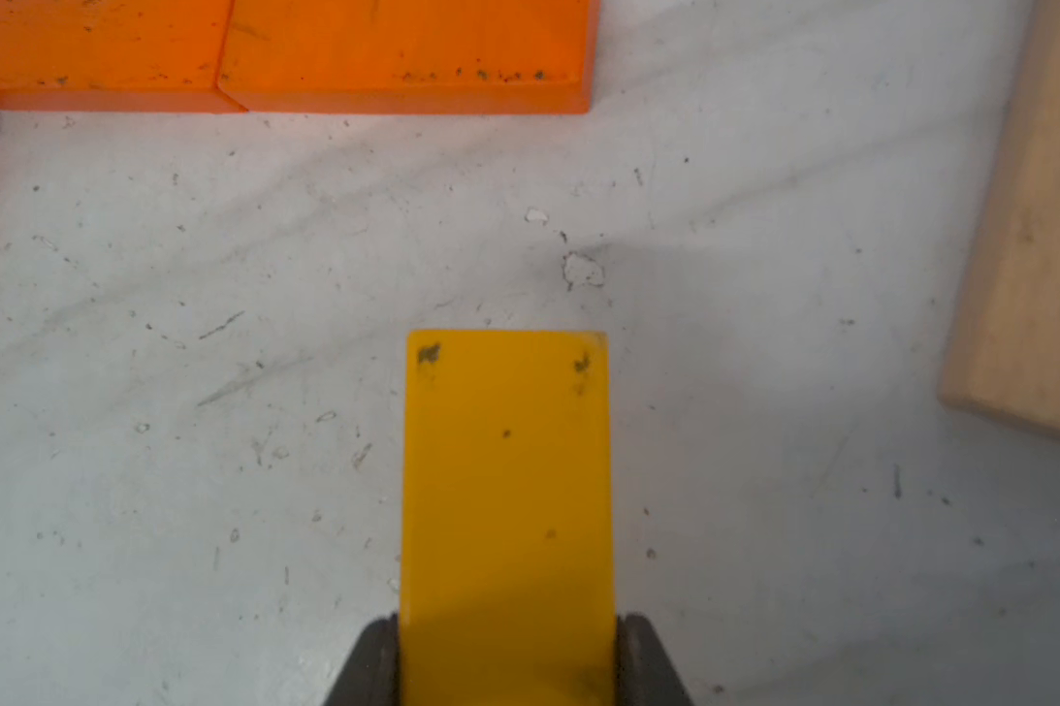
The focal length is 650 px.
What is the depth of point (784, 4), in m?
0.134
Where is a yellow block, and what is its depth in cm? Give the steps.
Pixel: (510, 595)
Edges: (401, 597), (614, 597)
Apparent size = 614 - 401 = 213 px
Real size ≈ 2.8 cm
Depth = focal length * real size / apparent size = 650 * 2.8 / 213 = 8.5 cm
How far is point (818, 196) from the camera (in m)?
0.126
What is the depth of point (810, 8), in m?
0.133
